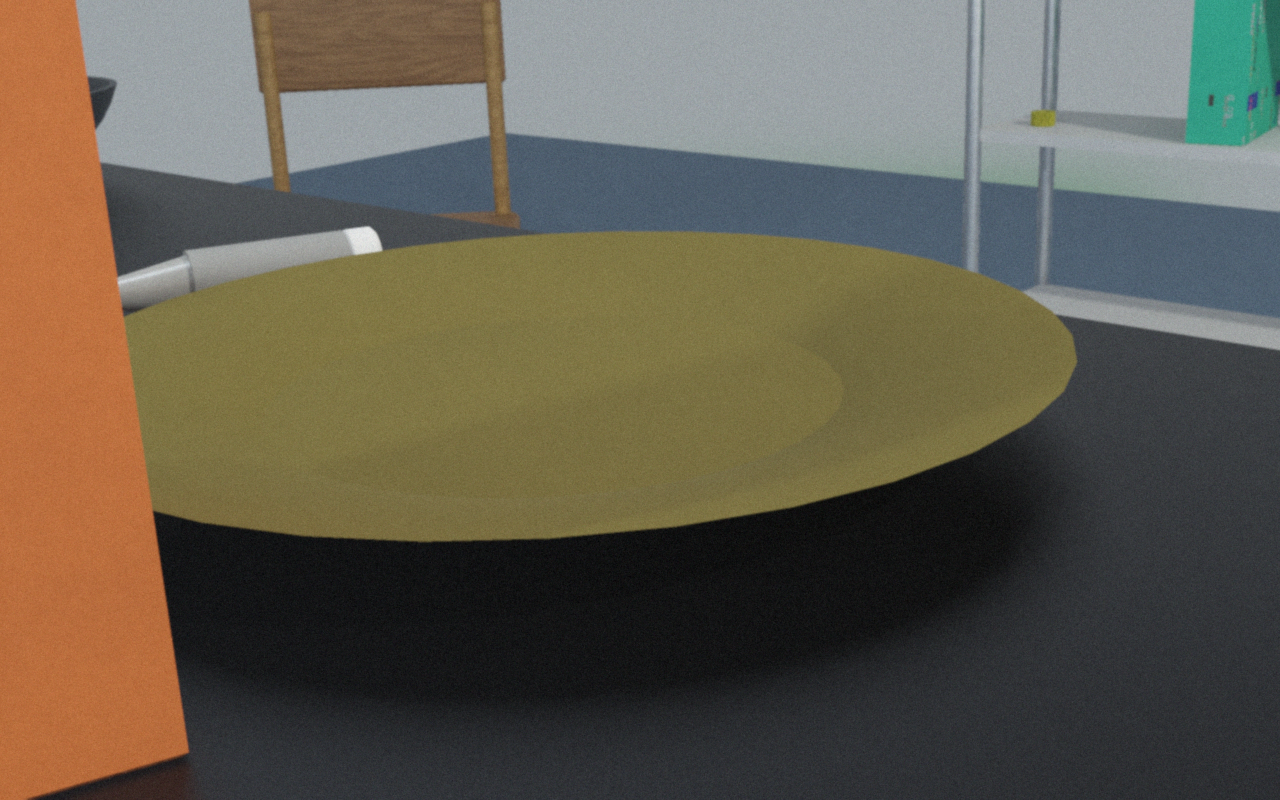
Prompt: Need depth of the point at (535, 333) from the camera. In centimetres, please. Tell me briefly.
Response: Maybe 37.3 cm.

Prompt: Which is more close to camera, the point at (157, 594) or the plate near (576, 383)? Answer in a sentence.
Response: The point at (157, 594) is closer to the camera.

Prompt: Looking at this photo, would you say the point at (167, 347) is nearer to the camera than the point at (59, 100)?
Response: No.

Prompt: How far is the point at (635, 307) from where the picture was taken? In centimetres, please. Tell me briefly.
Response: Roughly 38.7 cm.

Prompt: Find the distance between the point at (931, 789) and the camera. In centimetres, please. Answer in a sentence.
Response: That's 18.7 cm.

Prompt: what depth is the point at (1111, 788) at
In centimetres, please. Answer in a sentence.
Response: It's roughly 18.6 cm from the lens.

